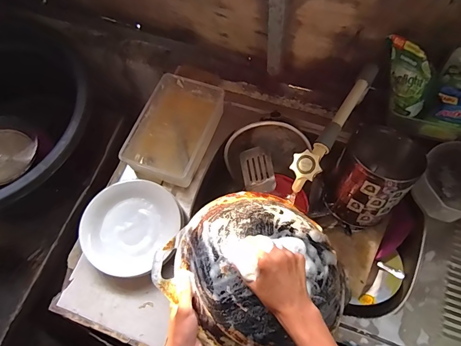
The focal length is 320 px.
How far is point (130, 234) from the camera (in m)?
0.631
